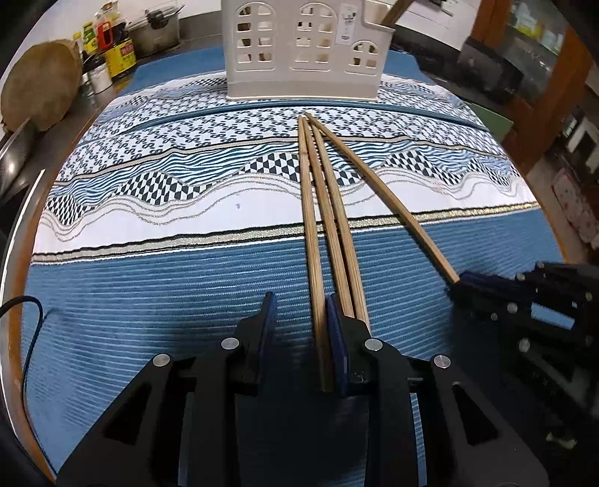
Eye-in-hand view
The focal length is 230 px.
1. Judge whether the cream utensil holder at <299, 49> lies more than 0.3 m away from the camera. Write 1 for yes and 0 for no.
0
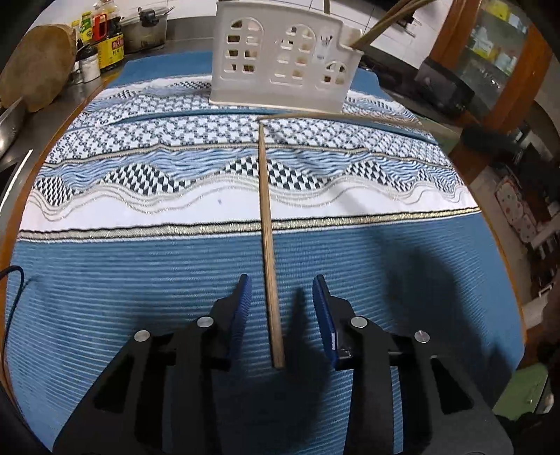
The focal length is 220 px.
2. Judge whether the surface at <281, 242> lies more than 0.1 m away from the camera. Write 1 for yes and 0 for no.
1
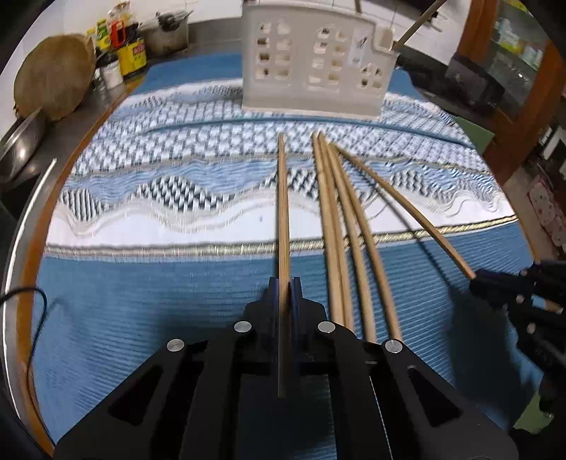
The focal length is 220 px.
3. Judge whether the surface at <196, 242> lies more than 0.3 m away from the camera. Write 1 for yes and 0 for no.
0
